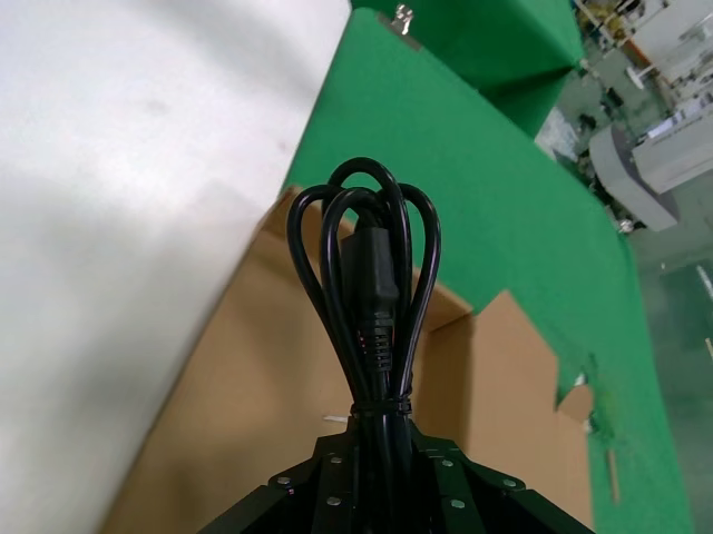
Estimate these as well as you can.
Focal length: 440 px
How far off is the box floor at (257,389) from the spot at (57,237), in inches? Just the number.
6
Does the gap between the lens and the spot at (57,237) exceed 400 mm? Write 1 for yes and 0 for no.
0
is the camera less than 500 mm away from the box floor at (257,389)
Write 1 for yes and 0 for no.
1
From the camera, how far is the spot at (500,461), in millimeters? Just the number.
320
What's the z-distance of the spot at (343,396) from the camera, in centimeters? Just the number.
31
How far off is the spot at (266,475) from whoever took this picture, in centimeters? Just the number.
26
